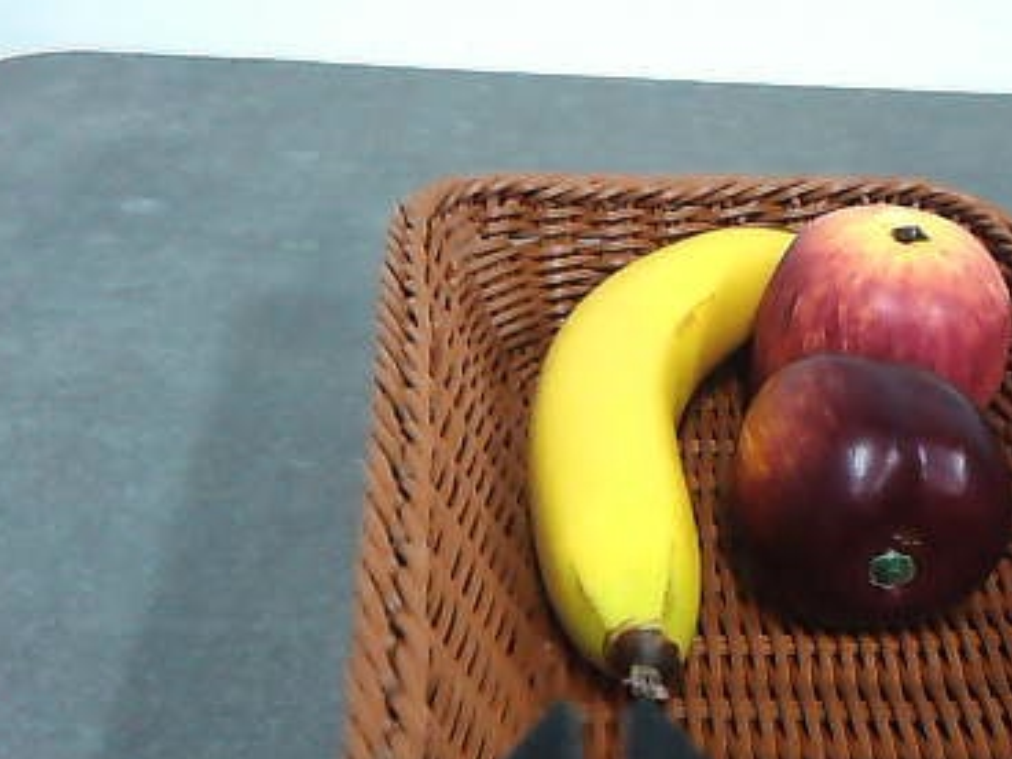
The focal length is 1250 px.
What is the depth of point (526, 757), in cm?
10.8
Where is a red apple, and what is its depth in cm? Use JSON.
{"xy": [892, 284], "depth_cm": 32.4}
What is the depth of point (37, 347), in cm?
41.1
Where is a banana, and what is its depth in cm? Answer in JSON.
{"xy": [617, 534], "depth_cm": 26.5}
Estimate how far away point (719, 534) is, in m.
0.330
